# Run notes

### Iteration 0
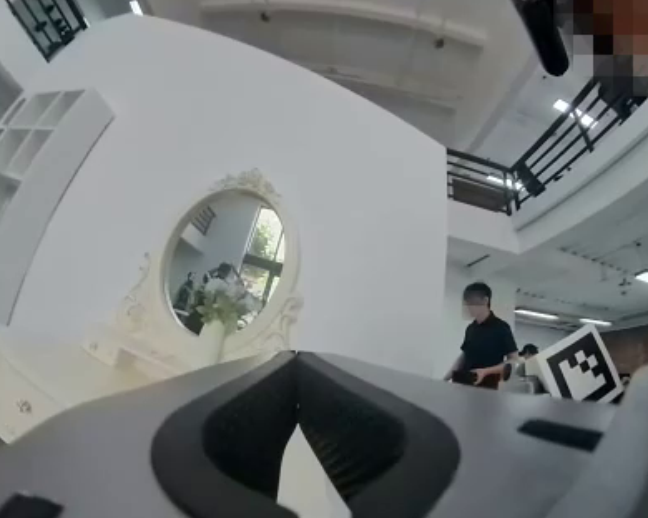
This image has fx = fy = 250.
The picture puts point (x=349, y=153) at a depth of 1.10 metres.
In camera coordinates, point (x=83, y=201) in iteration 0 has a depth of 0.95 metres.

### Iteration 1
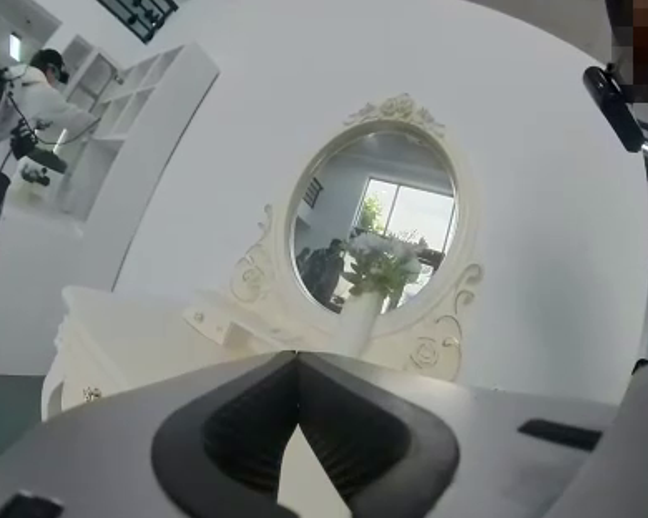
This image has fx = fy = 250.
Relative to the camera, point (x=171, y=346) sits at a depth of 0.51 metres.
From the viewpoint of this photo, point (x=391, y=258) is 0.50 metres away.
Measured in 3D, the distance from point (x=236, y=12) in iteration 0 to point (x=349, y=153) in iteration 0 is 5.40 metres.
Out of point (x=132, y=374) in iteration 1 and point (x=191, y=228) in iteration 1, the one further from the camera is point (x=191, y=228) in iteration 1.
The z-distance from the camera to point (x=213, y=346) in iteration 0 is 0.73 metres.
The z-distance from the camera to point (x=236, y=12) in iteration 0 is 3.52 metres.
